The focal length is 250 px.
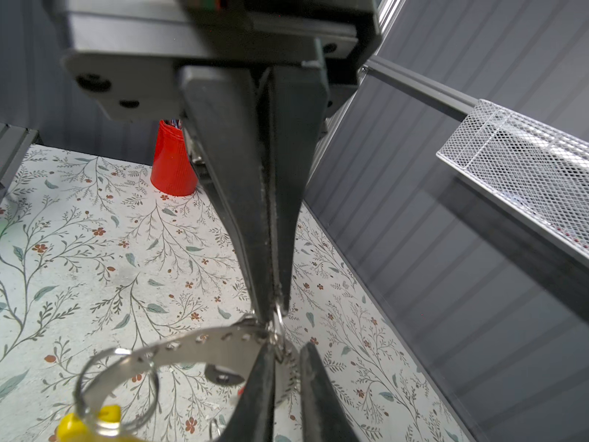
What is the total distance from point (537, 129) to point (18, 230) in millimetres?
798

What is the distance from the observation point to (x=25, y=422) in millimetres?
238

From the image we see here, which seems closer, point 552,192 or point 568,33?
point 552,192

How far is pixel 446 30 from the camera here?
0.59m

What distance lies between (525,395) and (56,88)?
106.8 cm

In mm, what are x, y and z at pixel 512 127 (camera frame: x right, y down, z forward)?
(353, -142, 404)

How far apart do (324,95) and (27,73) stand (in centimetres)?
71.6

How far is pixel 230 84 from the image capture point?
6.9 cm

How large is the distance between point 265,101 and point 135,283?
1.359ft

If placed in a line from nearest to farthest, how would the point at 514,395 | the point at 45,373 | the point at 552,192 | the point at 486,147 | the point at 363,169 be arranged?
1. the point at 45,373
2. the point at 552,192
3. the point at 486,147
4. the point at 514,395
5. the point at 363,169

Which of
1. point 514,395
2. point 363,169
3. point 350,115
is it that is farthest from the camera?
point 350,115

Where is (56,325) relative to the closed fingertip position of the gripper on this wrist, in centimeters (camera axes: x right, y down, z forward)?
(-29.2, 7.3, 20.8)

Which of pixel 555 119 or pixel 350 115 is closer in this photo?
pixel 555 119

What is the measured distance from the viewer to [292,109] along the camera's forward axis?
0.08 m

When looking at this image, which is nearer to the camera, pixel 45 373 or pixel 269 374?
pixel 269 374

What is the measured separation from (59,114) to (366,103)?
78.9cm

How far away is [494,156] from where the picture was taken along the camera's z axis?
1.352 feet

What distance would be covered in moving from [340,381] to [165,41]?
1.617 ft

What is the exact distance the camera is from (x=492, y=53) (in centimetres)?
51.7

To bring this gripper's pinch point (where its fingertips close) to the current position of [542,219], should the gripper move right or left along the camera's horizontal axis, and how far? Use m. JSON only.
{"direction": "right", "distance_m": 0.355}

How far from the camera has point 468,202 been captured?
21.08 inches

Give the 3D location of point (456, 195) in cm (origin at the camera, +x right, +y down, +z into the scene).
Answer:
(35.8, -5.4, 55.5)

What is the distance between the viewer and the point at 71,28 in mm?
57

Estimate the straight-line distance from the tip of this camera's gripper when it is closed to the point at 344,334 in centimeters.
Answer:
47.0

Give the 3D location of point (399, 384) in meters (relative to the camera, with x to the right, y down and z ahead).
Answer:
(0.202, 0.296, 0.490)

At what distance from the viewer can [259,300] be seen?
93 mm

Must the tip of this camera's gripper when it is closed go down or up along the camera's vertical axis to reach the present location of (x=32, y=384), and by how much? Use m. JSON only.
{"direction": "down", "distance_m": 0.113}
